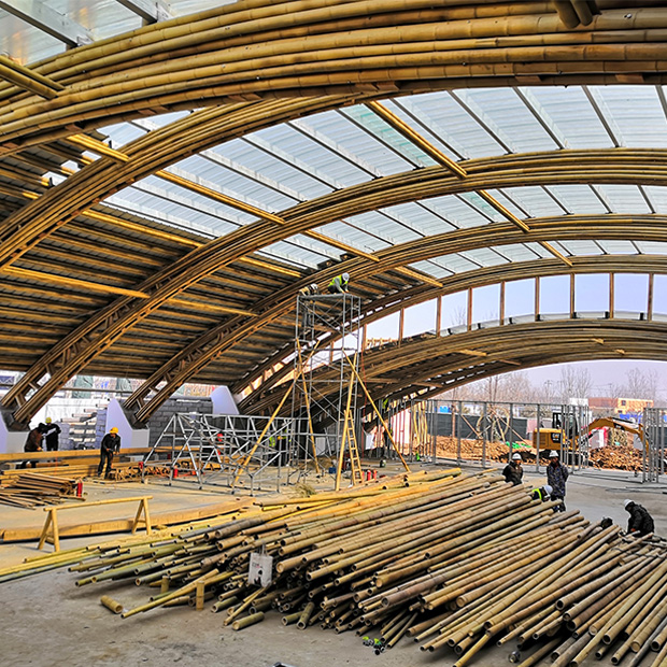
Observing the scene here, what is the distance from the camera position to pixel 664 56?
5.77 meters

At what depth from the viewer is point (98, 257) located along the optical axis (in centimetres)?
2089

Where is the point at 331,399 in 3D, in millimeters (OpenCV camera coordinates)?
(-93, 3818, 38000)

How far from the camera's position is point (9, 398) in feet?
78.8

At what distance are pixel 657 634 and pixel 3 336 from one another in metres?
20.7

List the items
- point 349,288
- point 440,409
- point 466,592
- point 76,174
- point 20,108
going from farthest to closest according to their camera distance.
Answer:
1. point 440,409
2. point 349,288
3. point 76,174
4. point 20,108
5. point 466,592

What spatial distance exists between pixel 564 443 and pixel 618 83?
31562 millimetres

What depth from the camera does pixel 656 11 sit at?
5629 millimetres

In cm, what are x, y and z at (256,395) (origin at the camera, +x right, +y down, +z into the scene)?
(-395, 318, 3381)

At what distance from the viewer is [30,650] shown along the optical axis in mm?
7895

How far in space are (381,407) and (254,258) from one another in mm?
19471

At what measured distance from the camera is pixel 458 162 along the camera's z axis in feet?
54.0

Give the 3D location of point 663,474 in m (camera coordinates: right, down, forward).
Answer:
(17.81, 7.64, 35.56)

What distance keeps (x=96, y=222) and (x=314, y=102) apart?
980 cm

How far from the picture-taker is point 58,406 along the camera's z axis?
48.0 m

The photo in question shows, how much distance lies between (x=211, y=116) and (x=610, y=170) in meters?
8.67

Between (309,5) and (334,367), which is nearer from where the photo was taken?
(309,5)

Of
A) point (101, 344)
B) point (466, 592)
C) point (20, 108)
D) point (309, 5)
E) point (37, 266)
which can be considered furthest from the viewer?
point (101, 344)

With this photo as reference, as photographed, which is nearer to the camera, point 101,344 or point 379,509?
point 379,509

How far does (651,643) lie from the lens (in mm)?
7637

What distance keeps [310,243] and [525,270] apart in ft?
29.9

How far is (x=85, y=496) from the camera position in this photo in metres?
18.4
